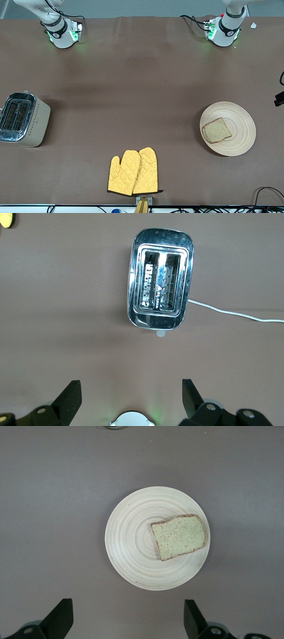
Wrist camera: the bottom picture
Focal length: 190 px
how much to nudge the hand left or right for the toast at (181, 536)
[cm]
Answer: 13 to the right
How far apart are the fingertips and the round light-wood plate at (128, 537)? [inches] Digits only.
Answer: 16
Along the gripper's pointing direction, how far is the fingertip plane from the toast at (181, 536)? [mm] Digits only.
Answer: 380
